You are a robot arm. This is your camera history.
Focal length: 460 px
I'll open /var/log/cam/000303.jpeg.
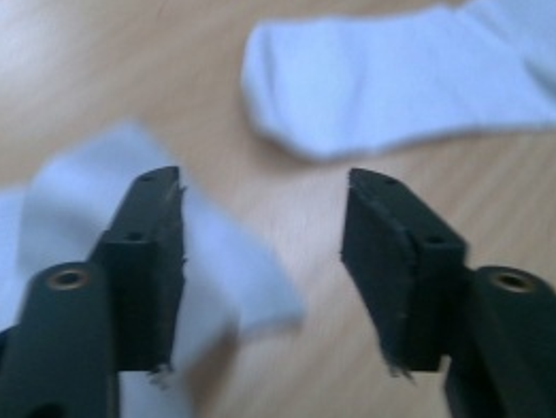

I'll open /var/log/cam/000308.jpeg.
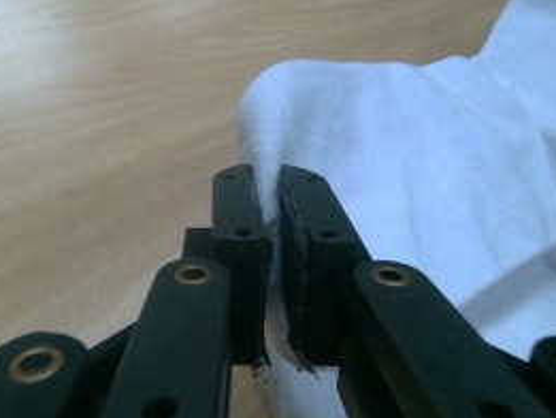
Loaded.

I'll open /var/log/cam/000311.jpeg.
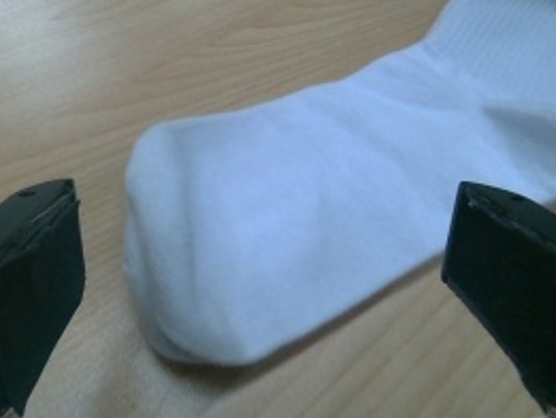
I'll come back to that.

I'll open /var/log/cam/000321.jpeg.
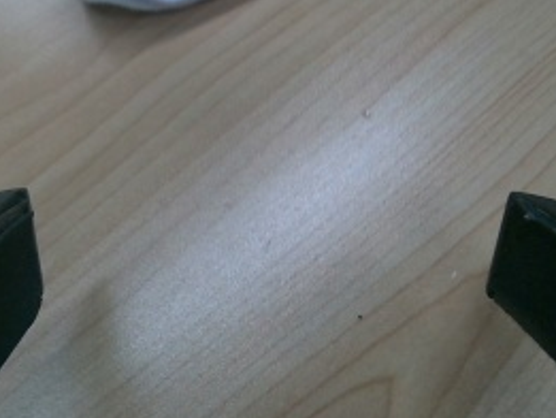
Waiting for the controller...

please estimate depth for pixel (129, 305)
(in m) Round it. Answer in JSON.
{"value_m": 0.11}
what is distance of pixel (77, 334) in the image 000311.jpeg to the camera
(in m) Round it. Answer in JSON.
{"value_m": 0.13}
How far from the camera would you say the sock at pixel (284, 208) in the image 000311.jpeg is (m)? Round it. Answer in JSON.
{"value_m": 0.15}
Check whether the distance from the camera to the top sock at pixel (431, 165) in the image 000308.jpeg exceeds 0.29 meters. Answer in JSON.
{"value": false}
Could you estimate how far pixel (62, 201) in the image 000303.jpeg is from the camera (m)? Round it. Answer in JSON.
{"value_m": 0.18}
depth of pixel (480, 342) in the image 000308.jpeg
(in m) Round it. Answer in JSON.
{"value_m": 0.06}
